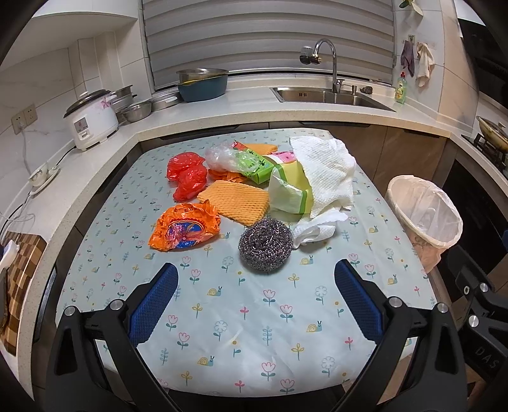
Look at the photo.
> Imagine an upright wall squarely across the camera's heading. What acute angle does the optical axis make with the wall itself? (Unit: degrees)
47 deg.
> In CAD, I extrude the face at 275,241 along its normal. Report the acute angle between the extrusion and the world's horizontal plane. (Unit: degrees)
70 deg.
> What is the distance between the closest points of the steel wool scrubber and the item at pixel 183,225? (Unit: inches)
1.8 inches.
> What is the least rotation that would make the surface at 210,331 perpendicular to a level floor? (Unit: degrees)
90 deg.
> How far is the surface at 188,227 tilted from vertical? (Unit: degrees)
83 deg.
